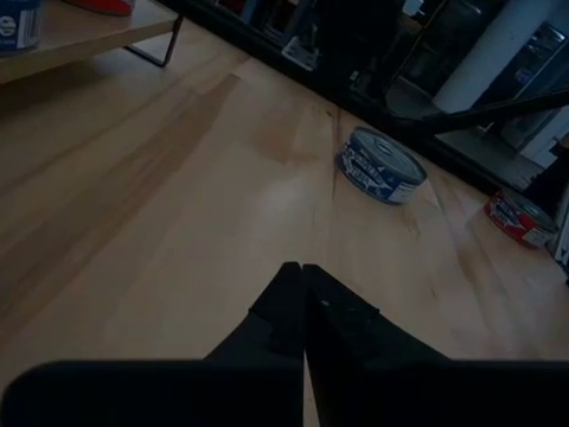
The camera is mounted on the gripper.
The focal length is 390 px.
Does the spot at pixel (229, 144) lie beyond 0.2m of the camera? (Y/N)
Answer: Y.
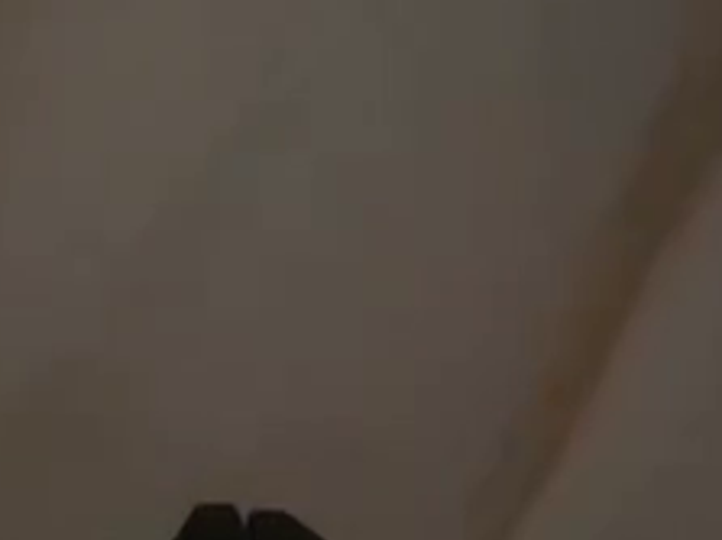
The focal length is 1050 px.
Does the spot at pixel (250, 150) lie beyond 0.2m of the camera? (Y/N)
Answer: N.
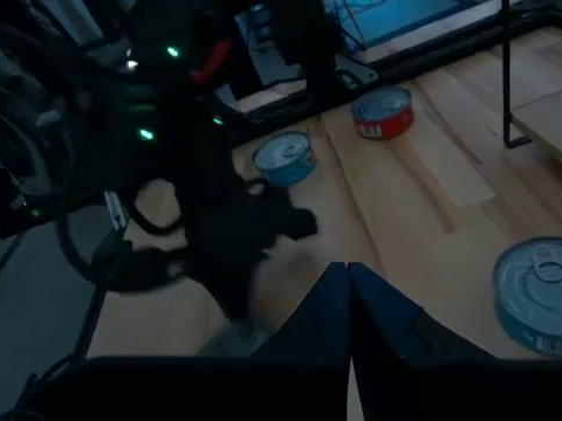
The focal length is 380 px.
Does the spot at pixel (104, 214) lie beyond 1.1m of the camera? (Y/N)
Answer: N.
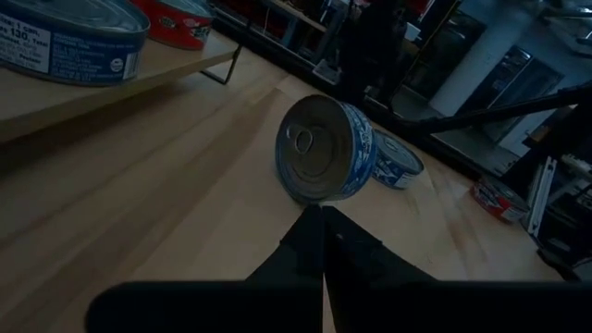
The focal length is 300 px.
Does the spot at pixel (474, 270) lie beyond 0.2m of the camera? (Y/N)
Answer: Y.
